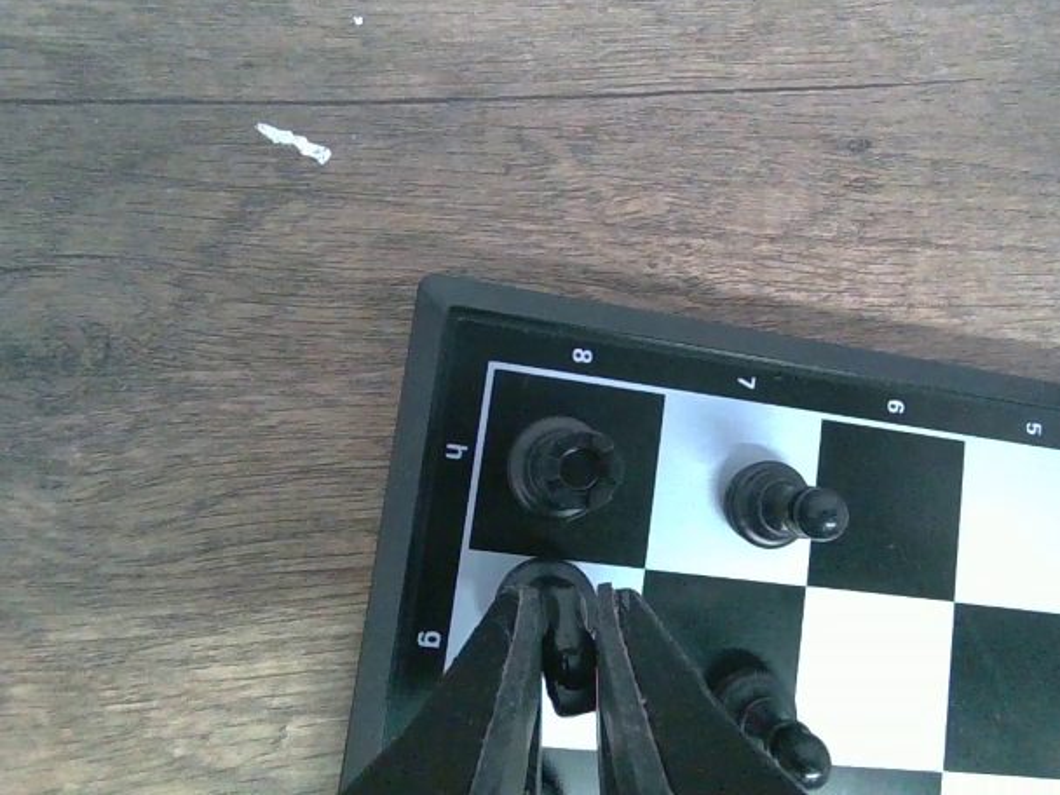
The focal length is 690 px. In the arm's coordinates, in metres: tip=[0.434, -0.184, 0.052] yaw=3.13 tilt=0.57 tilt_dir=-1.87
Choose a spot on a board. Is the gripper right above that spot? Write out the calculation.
Board: pixel (938, 642)
Going straight down, the gripper lands at: (569, 631)
Gap right in the picture ≈ 0.077 m
Gap up in the picture ≈ -0.013 m
Picture right, in the arm's axes = (cos(yaw), sin(yaw)) = (cos(3.13), sin(3.13)) = (-1.000, 0.012)
Picture up, in the arm's axes = (-sin(yaw), cos(yaw)) = (-0.012, -1.000)
Move = gap right * picture right + gap up * picture up = 0.077 * (-1.000, 0.012) + (-0.013) * (-0.012, -1.000) = (-0.077, 0.014) m
New position = tip + move = (0.434, -0.184) + (-0.077, 0.014) = (0.357, -0.170) m
Length of the move = sqrt((-0.077)^2 + 0.014^2) = 0.078 m
Lined up (within 0.02 m)? 0.078 >= 0.02, so no
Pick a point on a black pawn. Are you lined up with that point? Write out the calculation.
Black pawn: pixel (773, 508)
Going straight down, the gripper lands at: (569, 631)
Gap right in the picture ≈ 0.038 m
Gap up in the picture ≈ 0.014 m
Picture right, in the arm's axes = (cos(yaw), sin(yaw)) = (cos(3.13), sin(3.13)) = (-1.000, 0.012)
Picture up, in the arm's axes = (-sin(yaw), cos(yaw)) = (-0.012, -1.000)
Move = gap right * picture right + gap up * picture up = 0.038 * (-1.000, 0.012) + 0.014 * (-0.012, -1.000) = (-0.038, -0.014) m
New position = tip + move = (0.434, -0.184) + (-0.038, -0.014) = (0.396, -0.198) m
Length of the move = sqrt((-0.038)^2 + (-0.014)^2) = 0.040 m
Lined up (within 0.02 m)? 0.040 >= 0.02, so no
